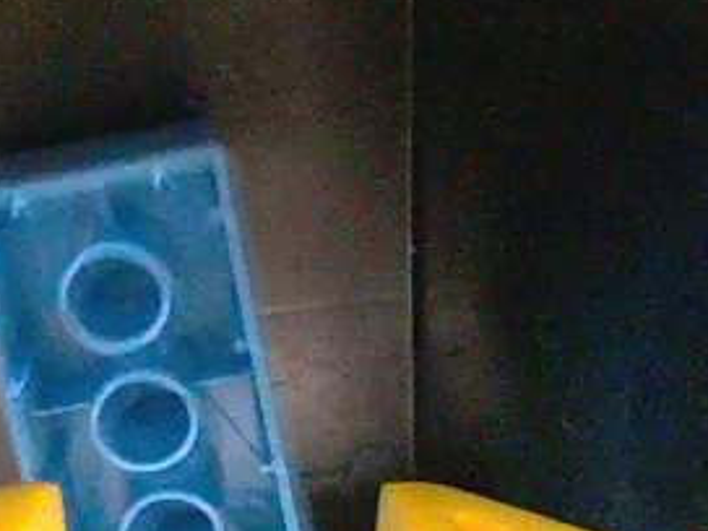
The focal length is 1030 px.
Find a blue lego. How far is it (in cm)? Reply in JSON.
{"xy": [105, 253], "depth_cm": 11.3}
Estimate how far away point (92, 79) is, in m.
0.135
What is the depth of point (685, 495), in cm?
8.5
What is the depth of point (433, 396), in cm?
14.9
